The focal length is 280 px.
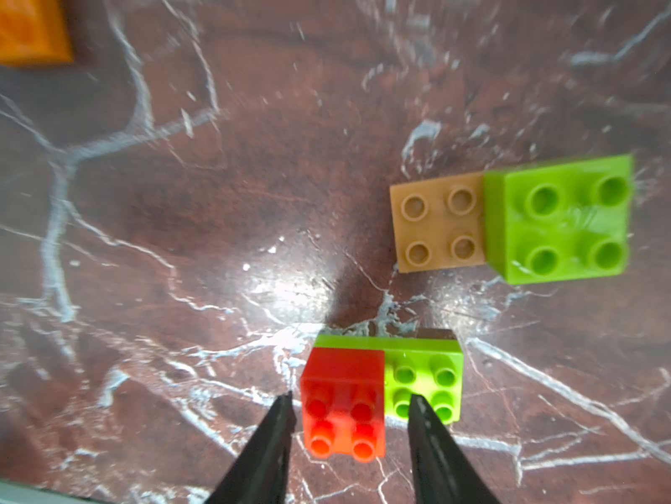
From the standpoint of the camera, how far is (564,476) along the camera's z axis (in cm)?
13.1

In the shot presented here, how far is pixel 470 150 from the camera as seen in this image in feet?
0.34

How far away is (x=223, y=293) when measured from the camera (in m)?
0.14

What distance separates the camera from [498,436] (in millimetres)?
132

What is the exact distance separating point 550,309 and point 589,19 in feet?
0.32

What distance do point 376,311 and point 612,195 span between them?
0.285 feet

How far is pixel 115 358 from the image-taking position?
0.16 metres

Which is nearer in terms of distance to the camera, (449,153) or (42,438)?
(449,153)

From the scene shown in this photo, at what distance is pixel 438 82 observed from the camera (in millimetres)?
99

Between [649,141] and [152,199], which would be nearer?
[649,141]

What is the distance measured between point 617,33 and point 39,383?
1.021ft

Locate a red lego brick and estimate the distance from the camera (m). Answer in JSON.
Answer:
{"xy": [342, 401], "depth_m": 0.105}

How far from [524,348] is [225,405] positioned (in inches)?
5.89

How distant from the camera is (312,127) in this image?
0.11 meters

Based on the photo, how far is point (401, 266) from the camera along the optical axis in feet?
0.36

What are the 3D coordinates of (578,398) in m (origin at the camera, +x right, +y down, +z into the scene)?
(0.107, 0.060, 0.120)

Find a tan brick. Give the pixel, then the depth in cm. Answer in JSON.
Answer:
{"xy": [437, 222], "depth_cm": 10.1}

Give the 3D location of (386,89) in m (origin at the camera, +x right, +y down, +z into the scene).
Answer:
(0.019, -0.056, 0.103)

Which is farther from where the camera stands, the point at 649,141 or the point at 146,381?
the point at 146,381
